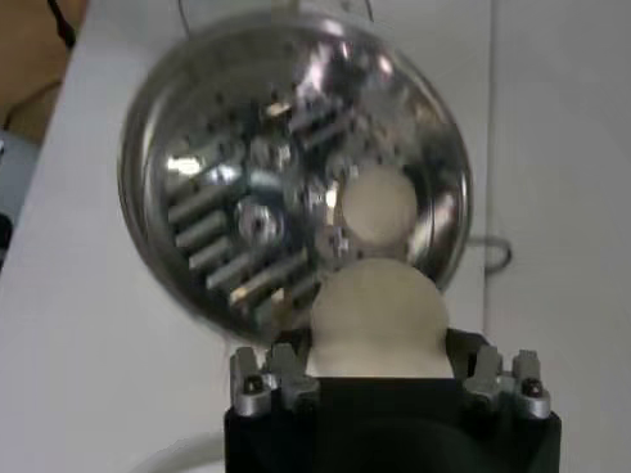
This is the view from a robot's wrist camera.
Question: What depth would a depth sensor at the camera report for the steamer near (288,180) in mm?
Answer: Around 417mm

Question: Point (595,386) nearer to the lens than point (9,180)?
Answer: Yep

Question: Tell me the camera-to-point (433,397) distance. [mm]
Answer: Around 151mm

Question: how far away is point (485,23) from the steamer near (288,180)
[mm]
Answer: Around 543mm

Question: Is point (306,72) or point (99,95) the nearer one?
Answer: Point (306,72)

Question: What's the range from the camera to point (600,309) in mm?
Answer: Around 625mm

